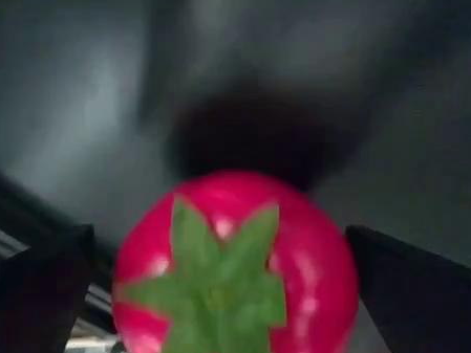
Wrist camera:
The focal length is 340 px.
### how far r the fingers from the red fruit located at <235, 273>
My estimate: 30 millimetres.

